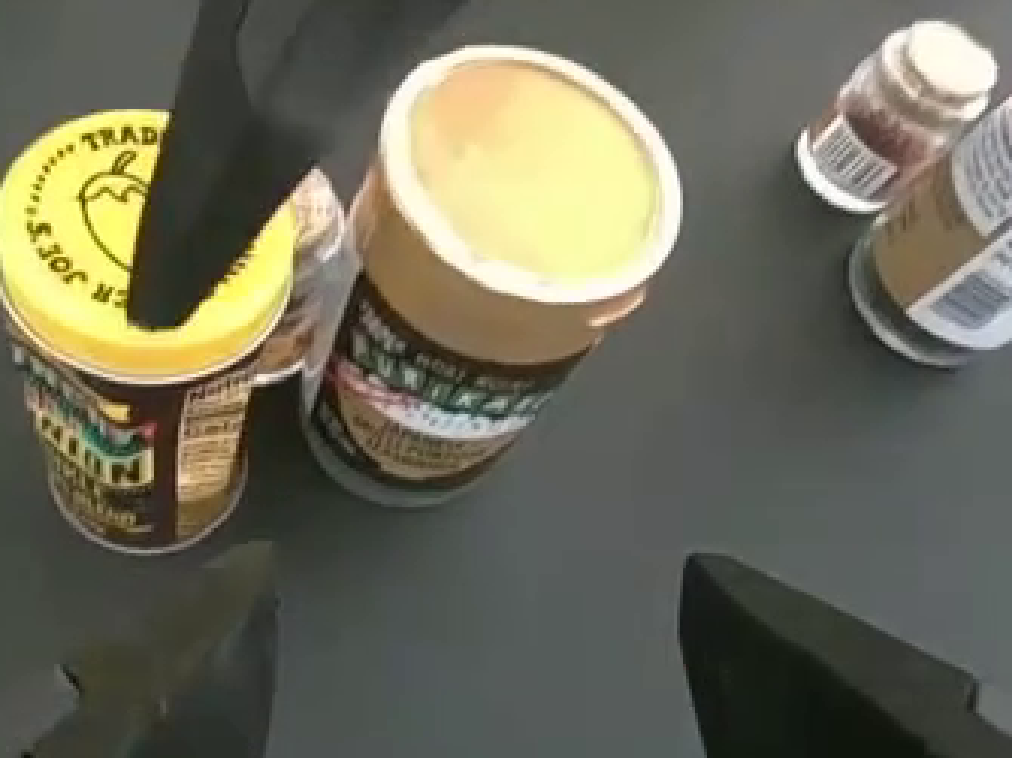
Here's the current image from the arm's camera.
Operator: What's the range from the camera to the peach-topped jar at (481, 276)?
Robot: about 16.9 centimeters
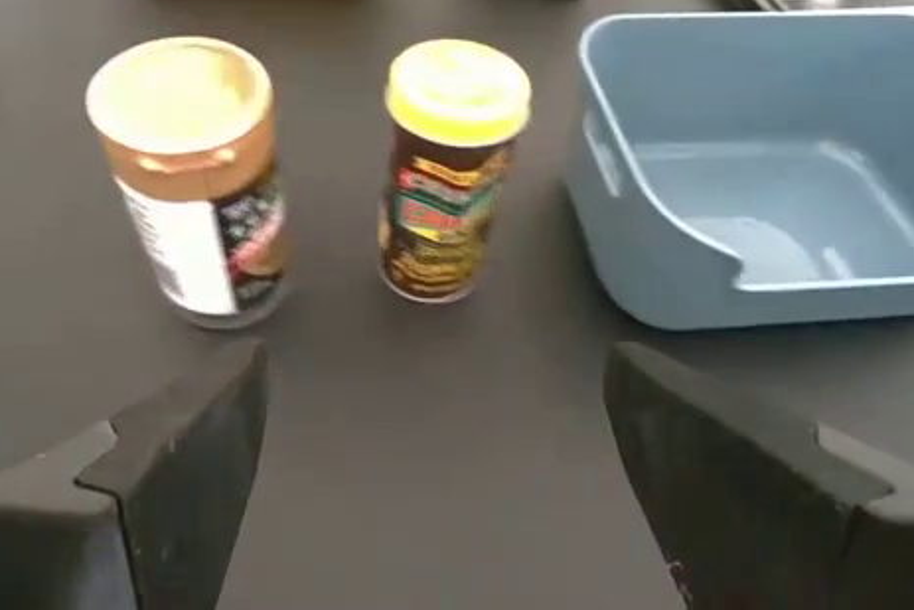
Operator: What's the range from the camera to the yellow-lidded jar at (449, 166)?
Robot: about 22.9 centimeters
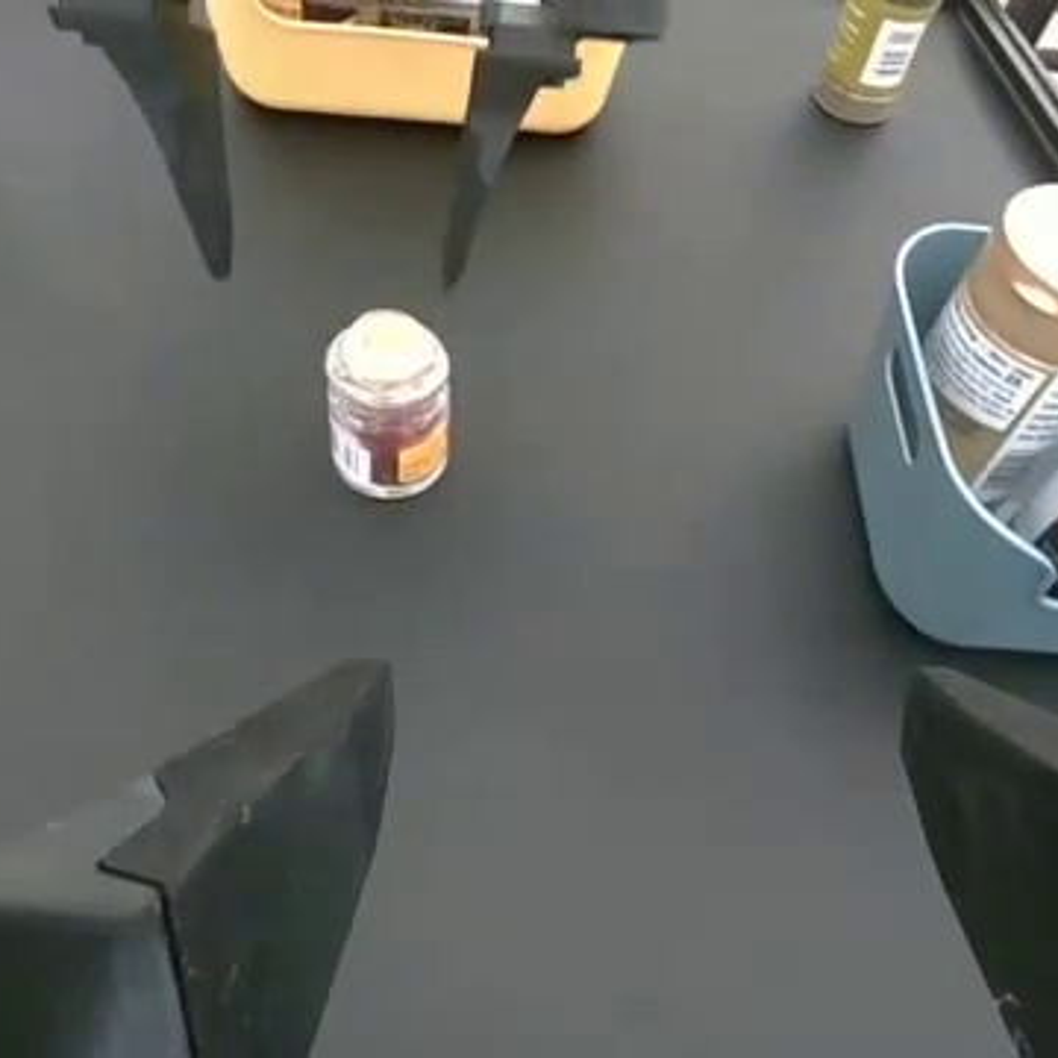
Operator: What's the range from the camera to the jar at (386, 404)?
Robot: about 29.9 centimeters
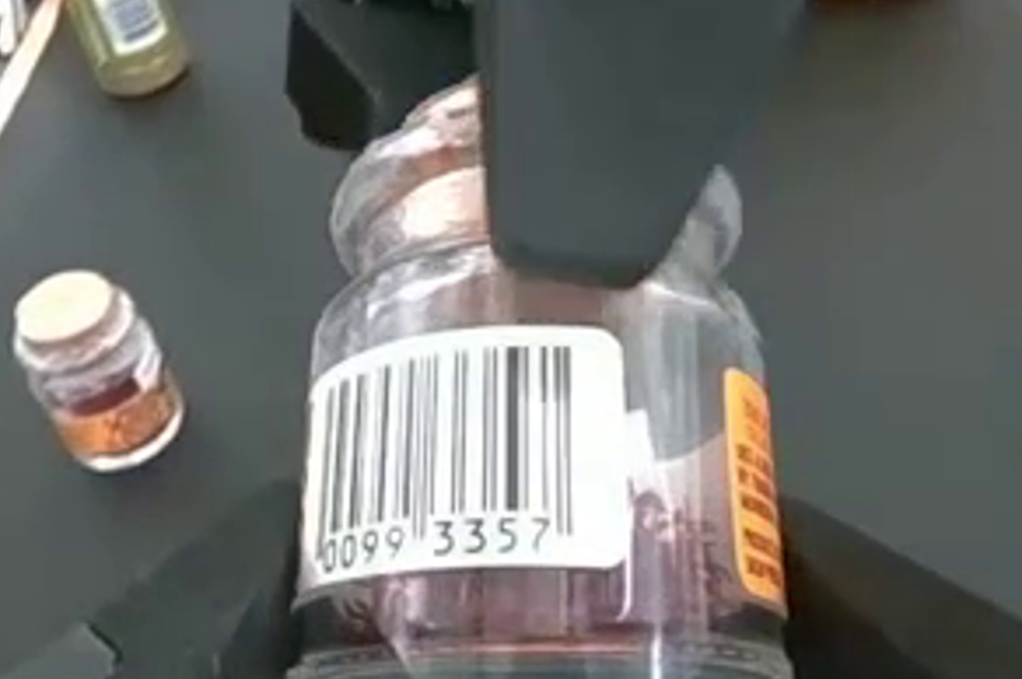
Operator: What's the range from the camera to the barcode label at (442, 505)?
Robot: about 8.2 centimeters
